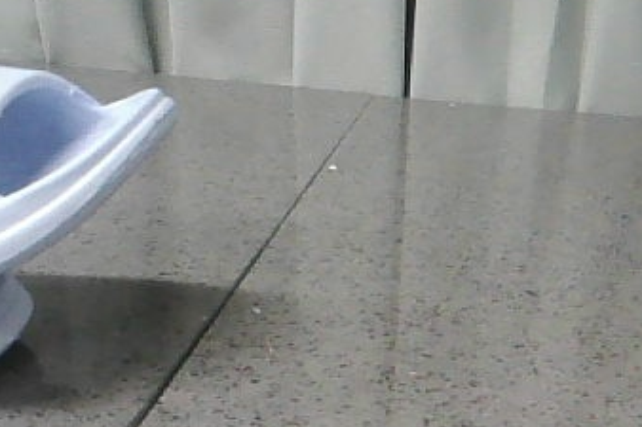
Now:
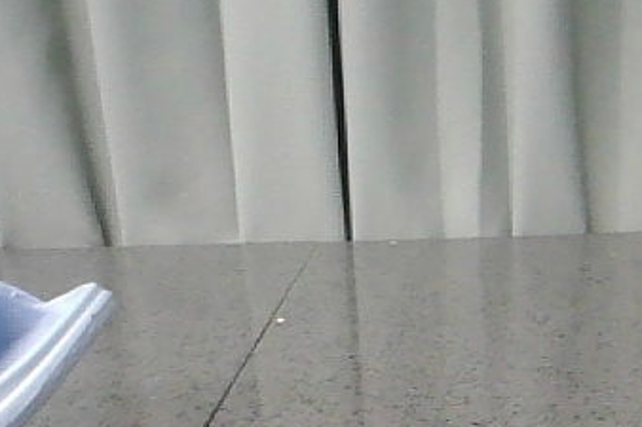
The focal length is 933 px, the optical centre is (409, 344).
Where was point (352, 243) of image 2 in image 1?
[409, 100]
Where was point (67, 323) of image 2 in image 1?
[126, 128]
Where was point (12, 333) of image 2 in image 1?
[69, 132]
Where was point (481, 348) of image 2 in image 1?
[539, 219]
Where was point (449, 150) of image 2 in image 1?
[523, 11]
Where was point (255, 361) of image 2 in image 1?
[305, 205]
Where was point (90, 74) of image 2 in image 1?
out of view
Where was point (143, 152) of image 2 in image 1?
out of view
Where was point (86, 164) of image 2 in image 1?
out of view
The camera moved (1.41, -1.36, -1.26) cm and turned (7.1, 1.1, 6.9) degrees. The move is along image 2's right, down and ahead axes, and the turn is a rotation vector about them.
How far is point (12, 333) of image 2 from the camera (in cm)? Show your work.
Match in image 1: (69, 132)
Lens distortion: small
Without the rotation = (69, 132) rotated by (-7.1, -1.1, -6.9) degrees = (39, 292)
Disparity in y = 292 − 333 = -41 px
Pixels from centre = 292 − 344 = -52 px
Depth = (focal length × move down − pixels from centre × move ahead) ÷ disparity = (933 × (-1.36) − (-52) × (-1.26)) ÷ (-41) = (-1268.88 − 65.52) ÷ (-41) = -1334.4 ÷ (-41) = 32.5 cm
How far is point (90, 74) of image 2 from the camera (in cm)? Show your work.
Match in image 1: out of view, so can't triangulate
Depth by eye ≈ 72.9 cm
